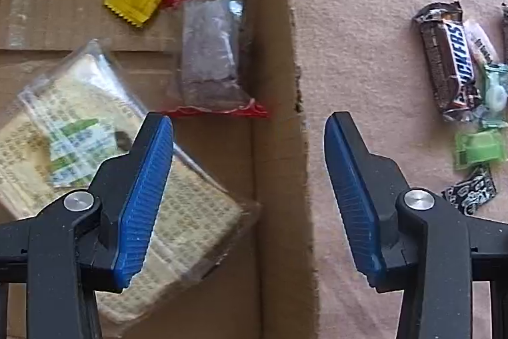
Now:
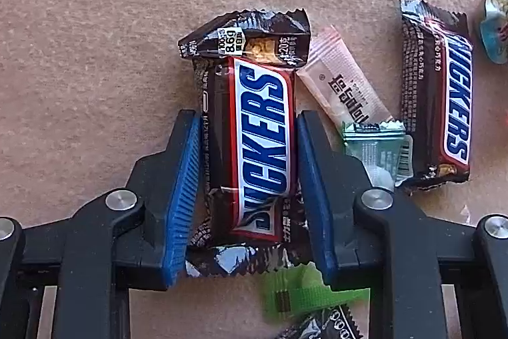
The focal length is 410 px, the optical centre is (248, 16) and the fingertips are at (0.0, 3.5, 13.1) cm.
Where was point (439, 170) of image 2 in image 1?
out of view
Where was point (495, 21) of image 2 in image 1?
out of view
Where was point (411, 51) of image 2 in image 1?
out of view
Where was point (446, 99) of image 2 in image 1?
out of view
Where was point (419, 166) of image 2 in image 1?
out of view
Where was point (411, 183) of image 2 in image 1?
out of view
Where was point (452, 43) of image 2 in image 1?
out of view
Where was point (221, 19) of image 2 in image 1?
[429, 5]
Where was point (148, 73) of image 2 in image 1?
[401, 29]
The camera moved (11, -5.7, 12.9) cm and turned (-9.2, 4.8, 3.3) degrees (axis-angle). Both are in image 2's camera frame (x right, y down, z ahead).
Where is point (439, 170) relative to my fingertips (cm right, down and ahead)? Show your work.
Same point in image 1: out of view, so can't triangulate
Depth by eye ≈ 12.9 cm
Right of the camera ≈ 6.9 cm
Down from the camera ≈ 5.5 cm
From the fingertips = (right, down, depth) − fingertips = (6.9, 5.5, 12.9) − (0.0, 3.5, 13.1) = (6.9, 2.0, -0.2) cm
Would closing now pinch that exact spot? no
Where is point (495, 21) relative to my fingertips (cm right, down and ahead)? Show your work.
Same point in image 1: out of view, so can't triangulate
Depth by eye ≈ 15.5 cm
Right of the camera ≈ 10.7 cm
Down from the camera ≈ 0.2 cm
From the fingertips = (right, down, depth) − fingertips = (10.7, 0.2, 15.5) − (0.0, 3.5, 13.1) = (10.7, -3.3, 2.4) cm
Would closing now pinch that exact spot? no
